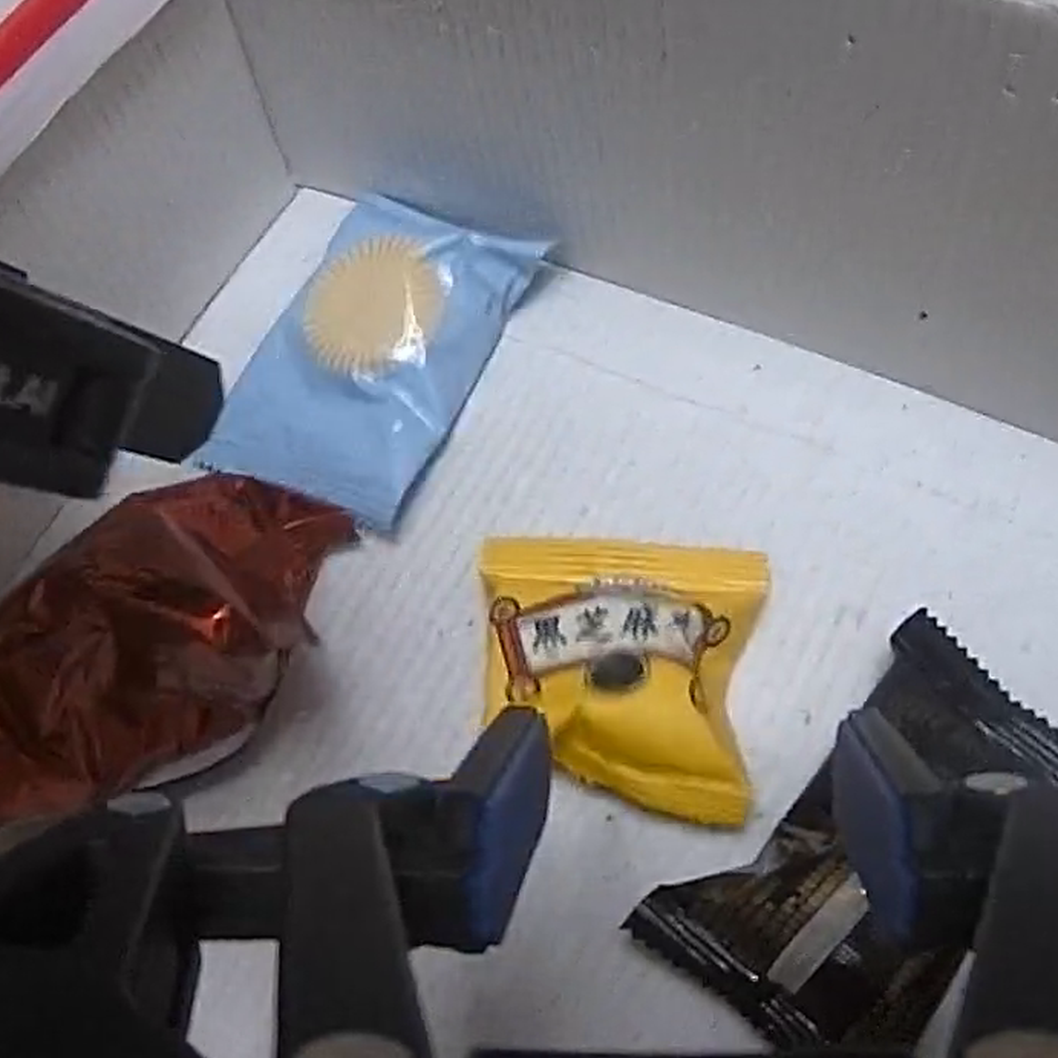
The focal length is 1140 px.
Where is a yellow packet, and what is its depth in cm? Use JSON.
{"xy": [622, 640], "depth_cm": 21.0}
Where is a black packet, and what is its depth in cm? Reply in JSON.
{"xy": [783, 937], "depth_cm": 17.9}
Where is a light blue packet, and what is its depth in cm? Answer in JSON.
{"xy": [349, 398], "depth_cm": 25.4}
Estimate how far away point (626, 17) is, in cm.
20.8
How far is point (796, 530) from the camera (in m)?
0.245
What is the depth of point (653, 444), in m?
0.258
